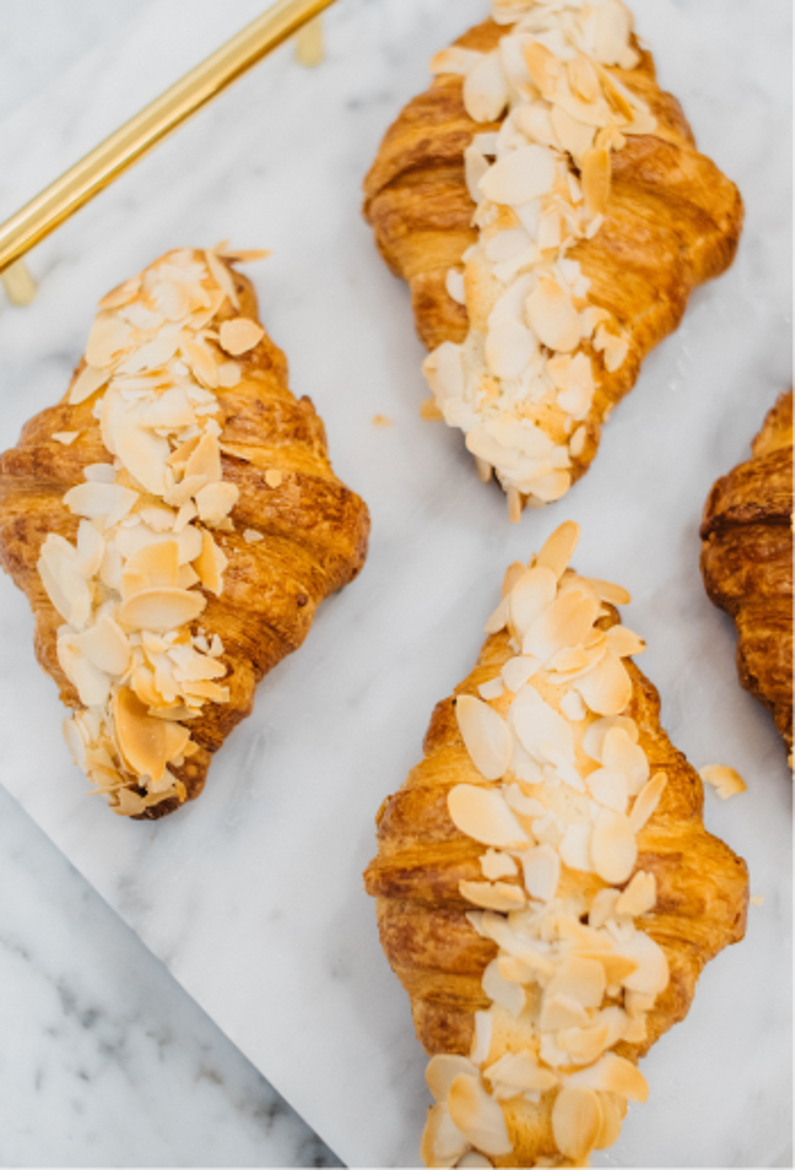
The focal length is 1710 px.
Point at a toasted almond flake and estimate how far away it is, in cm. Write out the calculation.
Position in the image: (139, 734)
Edges: (121, 689), (157, 778)
Span in pixels = √((157 − 121)² + (778 − 689)²) = 96 px
Physical span ≈ 2.1 cm
Distance = focal length × physical span / span in pixels = 1710 × 2.1 / 96 = 37.4 cm
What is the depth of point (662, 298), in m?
0.41
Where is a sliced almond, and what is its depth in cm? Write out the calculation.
Position in the image: (484, 737)
Edges: (466, 696), (503, 775)
Span in pixels = √((503 − 466)² + (775 − 696)²) = 87 px
Physical span ≈ 1.9 cm
Distance = focal length × physical span / span in pixels = 1710 × 1.9 / 87 = 37.3 cm
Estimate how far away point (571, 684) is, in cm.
37.4
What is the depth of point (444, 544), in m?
0.42
